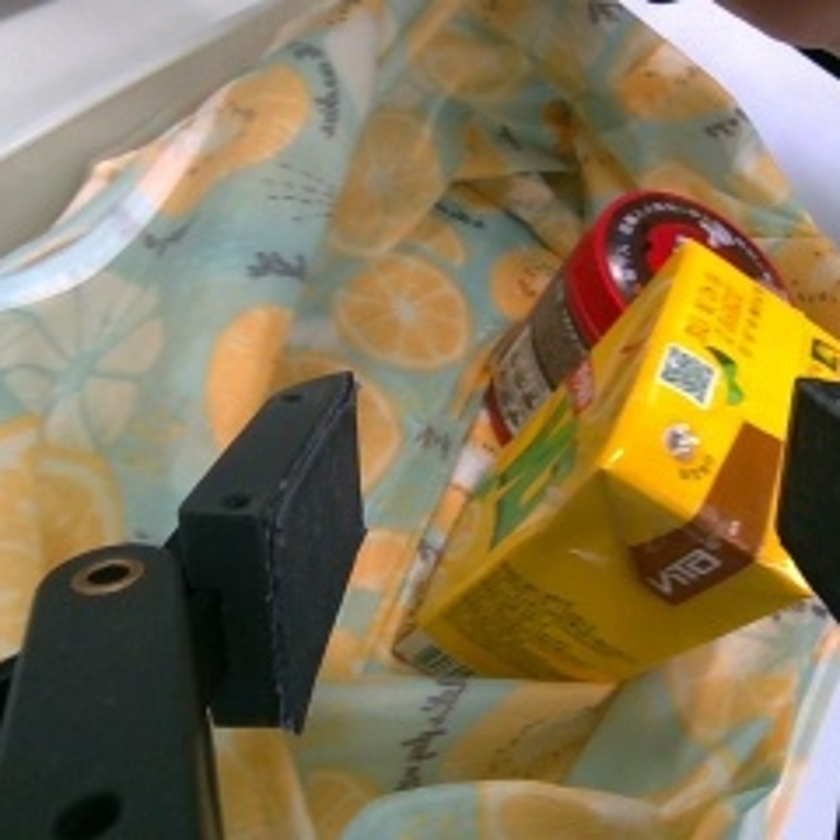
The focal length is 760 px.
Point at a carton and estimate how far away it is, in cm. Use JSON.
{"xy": [610, 526], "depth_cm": 12.5}
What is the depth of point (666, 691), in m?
0.15
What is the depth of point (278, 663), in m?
0.07
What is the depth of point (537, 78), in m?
0.26
